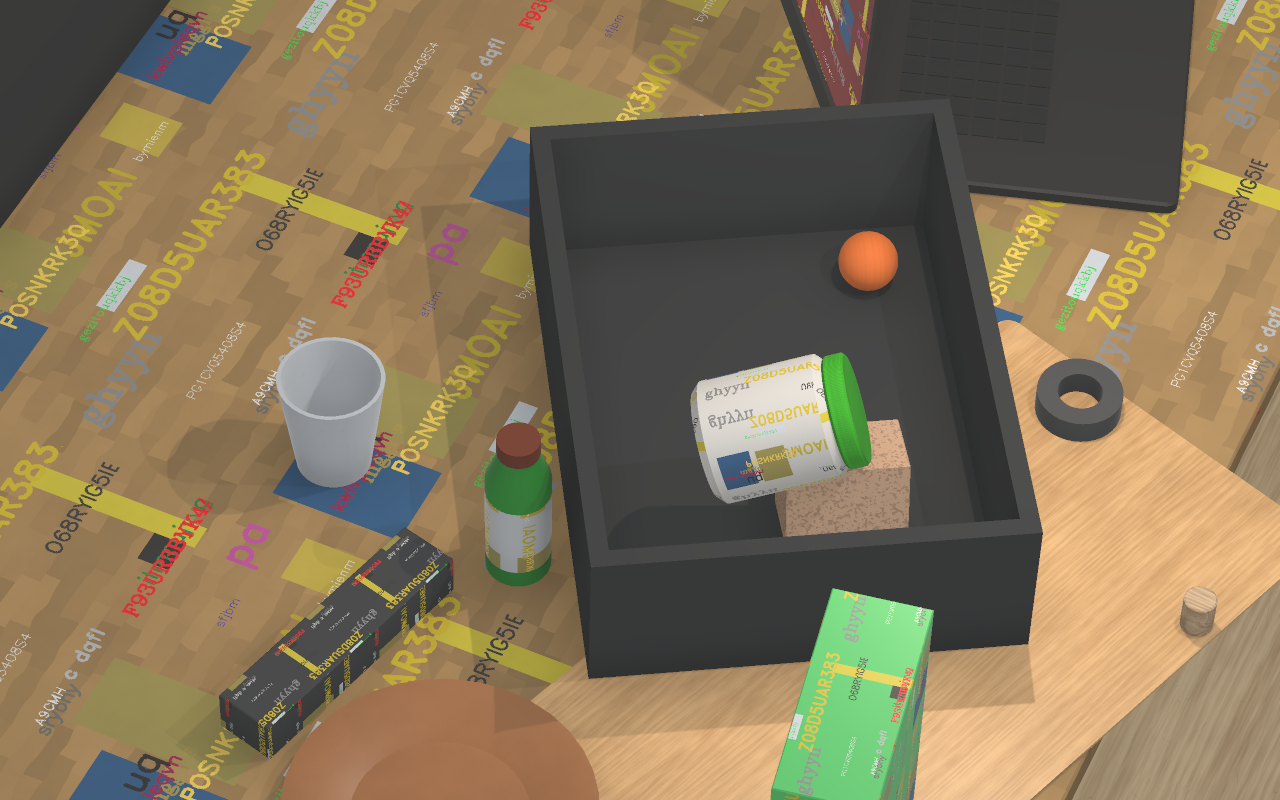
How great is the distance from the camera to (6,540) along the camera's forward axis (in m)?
3.36

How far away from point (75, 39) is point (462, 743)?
2.138 feet

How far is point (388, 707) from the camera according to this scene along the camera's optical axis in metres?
3.26

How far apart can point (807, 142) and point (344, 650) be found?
52.1 cm

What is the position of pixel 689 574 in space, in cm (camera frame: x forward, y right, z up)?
(321.7, 3.3, -11.5)

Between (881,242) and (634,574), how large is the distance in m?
0.41

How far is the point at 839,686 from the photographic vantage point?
117.88 inches

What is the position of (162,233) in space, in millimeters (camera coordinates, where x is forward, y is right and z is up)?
(3550, -346, 121)

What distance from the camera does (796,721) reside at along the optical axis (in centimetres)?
297.6

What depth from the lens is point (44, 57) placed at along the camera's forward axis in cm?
352.0

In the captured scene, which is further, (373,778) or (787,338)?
(787,338)

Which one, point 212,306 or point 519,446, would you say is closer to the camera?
point 519,446

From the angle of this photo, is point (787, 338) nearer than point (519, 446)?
No

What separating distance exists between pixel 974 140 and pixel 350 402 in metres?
0.53

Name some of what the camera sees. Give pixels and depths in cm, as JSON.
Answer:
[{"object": "bottle", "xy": [518, 508], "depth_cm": 328.0}]

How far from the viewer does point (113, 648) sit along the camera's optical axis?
3.30 metres

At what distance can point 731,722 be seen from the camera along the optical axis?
10.726 feet

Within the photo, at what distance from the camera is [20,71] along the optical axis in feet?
11.45
